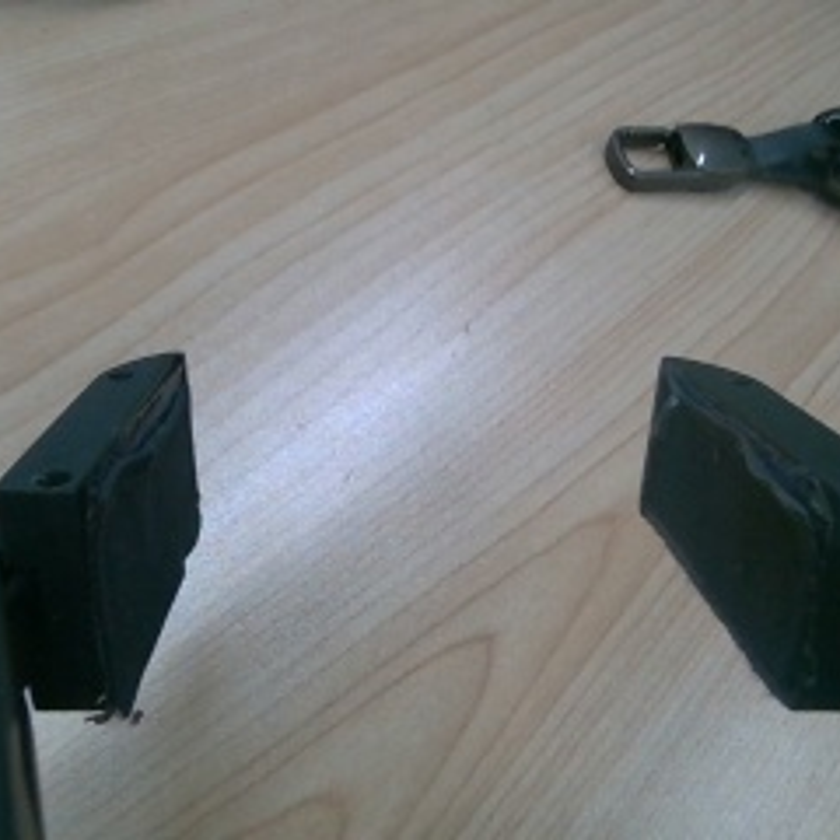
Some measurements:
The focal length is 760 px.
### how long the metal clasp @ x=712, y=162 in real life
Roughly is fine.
I make the metal clasp @ x=712, y=162 about 4 centimetres.

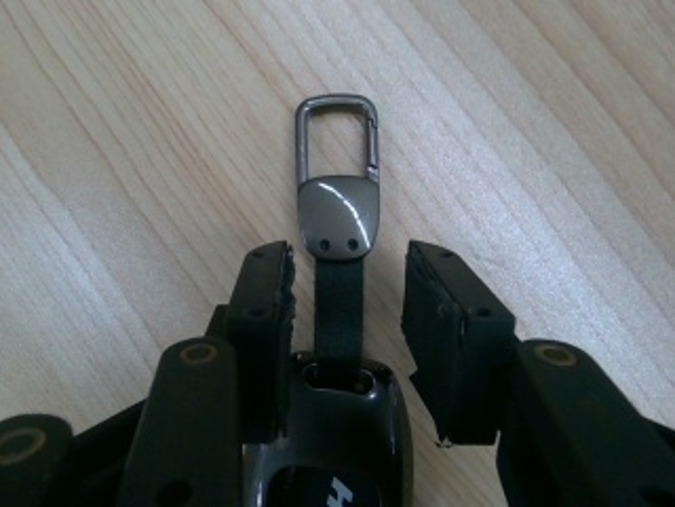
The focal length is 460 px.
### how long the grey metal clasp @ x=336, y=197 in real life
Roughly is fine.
I make the grey metal clasp @ x=336, y=197 about 4 centimetres.

